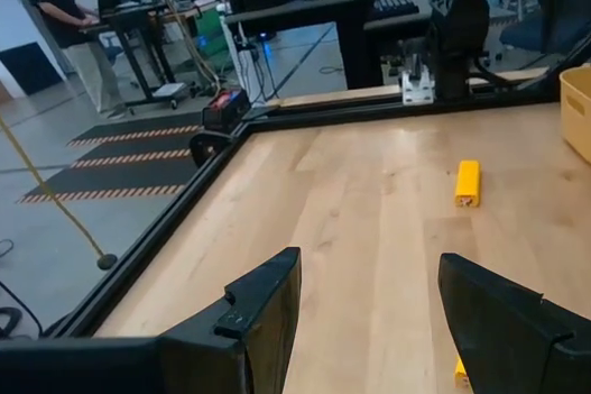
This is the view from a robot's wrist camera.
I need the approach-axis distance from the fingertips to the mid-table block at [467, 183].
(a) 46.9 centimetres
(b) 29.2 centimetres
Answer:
(b) 29.2 centimetres
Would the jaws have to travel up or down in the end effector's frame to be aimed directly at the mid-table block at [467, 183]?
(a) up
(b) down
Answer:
(b) down
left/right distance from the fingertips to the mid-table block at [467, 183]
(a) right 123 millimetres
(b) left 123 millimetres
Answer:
(a) right 123 millimetres
